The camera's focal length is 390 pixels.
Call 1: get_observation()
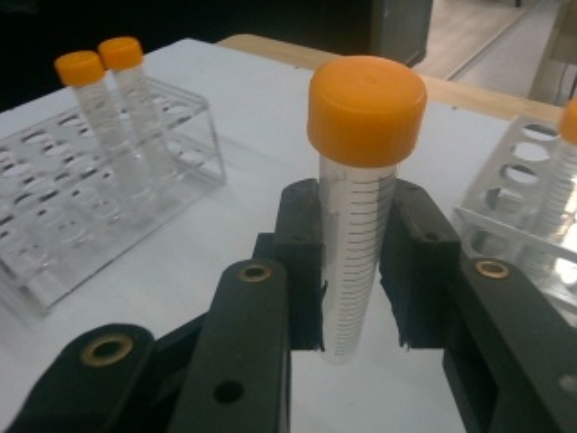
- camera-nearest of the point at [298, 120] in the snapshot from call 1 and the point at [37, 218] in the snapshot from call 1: point at [37, 218] in the snapshot from call 1
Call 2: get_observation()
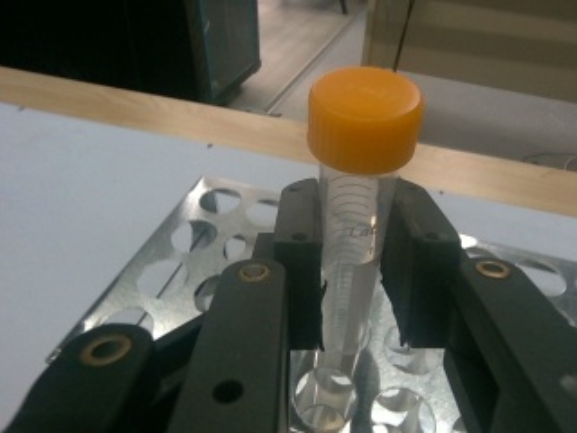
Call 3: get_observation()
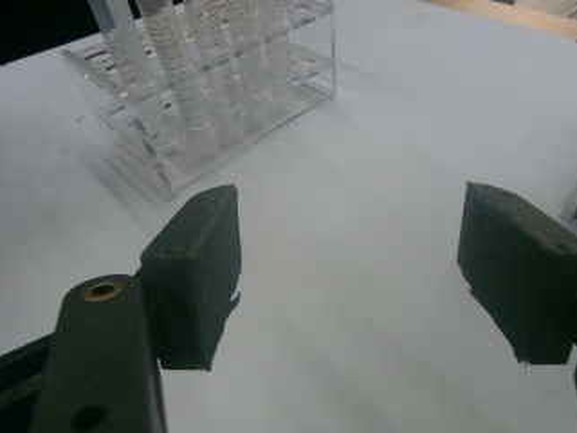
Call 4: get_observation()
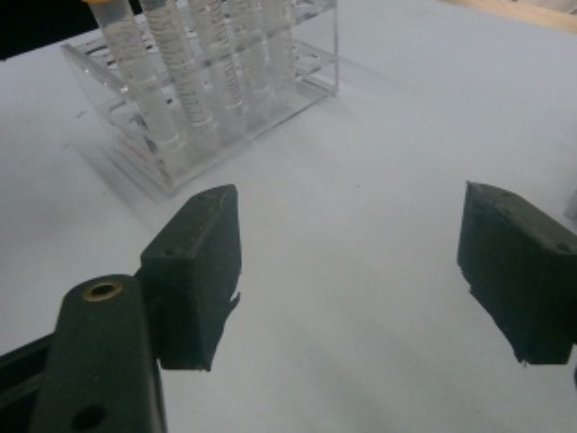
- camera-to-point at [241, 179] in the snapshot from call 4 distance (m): 0.253
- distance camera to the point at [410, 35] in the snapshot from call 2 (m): 1.263
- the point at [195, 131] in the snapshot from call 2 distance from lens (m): 0.410
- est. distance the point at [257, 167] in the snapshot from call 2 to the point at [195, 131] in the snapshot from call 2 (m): 0.117
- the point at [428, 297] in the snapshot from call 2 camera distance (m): 0.075
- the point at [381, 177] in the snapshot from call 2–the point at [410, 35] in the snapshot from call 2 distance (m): 1.393
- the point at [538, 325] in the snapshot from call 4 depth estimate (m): 0.070
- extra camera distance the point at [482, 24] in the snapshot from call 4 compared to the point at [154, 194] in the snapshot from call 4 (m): 0.114
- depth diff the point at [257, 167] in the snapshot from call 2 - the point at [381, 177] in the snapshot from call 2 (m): 0.263
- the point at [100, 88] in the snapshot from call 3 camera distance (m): 0.223
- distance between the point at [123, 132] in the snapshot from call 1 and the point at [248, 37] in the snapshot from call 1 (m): 0.444
